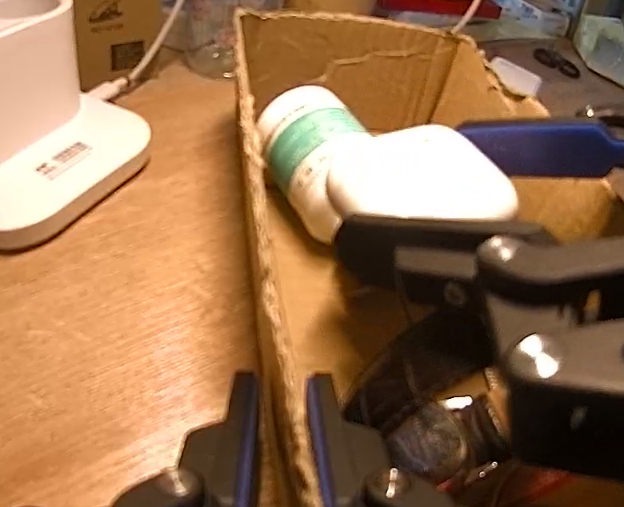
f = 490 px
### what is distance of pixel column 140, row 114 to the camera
About 24.9 centimetres.

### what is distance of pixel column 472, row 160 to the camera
About 13.8 centimetres.

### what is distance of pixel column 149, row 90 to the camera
About 26.9 centimetres.

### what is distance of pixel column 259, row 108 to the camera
About 24.5 centimetres.

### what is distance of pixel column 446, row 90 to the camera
About 25.4 centimetres.

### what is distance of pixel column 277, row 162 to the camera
About 19.0 centimetres.

